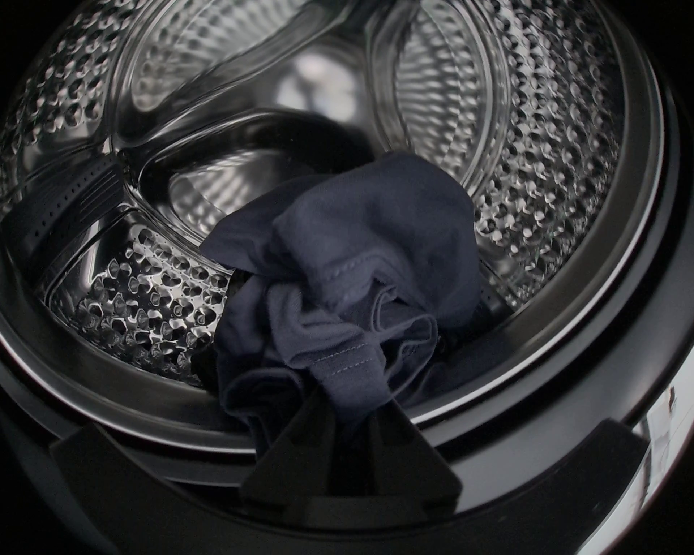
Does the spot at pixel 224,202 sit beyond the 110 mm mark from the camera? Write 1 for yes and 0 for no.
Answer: 1
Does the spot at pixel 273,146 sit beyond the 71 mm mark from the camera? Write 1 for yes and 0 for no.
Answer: 1
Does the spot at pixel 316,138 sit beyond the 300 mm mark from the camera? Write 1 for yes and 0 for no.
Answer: 0
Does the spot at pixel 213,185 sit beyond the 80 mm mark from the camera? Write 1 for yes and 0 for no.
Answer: 1
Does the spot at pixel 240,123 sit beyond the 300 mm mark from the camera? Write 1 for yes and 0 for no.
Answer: 0
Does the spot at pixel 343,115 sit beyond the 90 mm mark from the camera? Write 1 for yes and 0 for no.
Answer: 1
